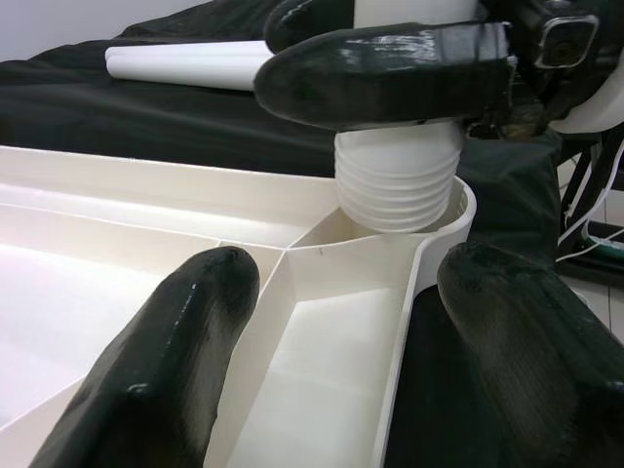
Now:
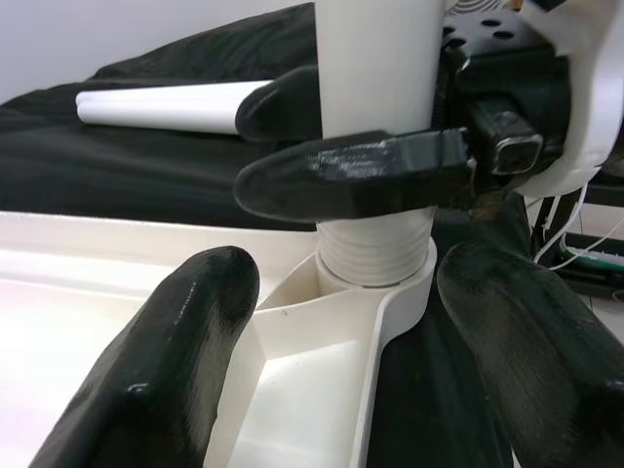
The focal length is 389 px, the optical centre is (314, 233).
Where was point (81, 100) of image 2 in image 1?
[110, 55]
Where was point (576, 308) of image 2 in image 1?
on the gripper
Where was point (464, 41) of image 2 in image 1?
out of view
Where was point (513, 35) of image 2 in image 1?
out of view
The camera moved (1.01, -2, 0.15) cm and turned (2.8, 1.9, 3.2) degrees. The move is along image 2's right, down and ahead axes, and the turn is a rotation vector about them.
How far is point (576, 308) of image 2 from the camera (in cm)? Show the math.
In image 1: it moves with the camera, so can't triangulate
Depth ≈ 6.3 cm
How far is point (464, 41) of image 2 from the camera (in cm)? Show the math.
In image 1: out of view, so can't triangulate
Depth ≈ 11.8 cm
